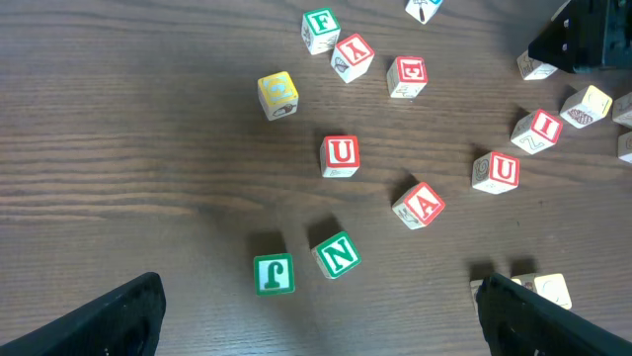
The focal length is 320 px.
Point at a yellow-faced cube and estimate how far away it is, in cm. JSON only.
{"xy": [275, 85], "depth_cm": 29.7}
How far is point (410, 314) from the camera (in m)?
0.287
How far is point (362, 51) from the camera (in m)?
0.321
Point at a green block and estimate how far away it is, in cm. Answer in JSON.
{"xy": [273, 265], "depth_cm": 25.3}
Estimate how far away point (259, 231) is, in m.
0.288
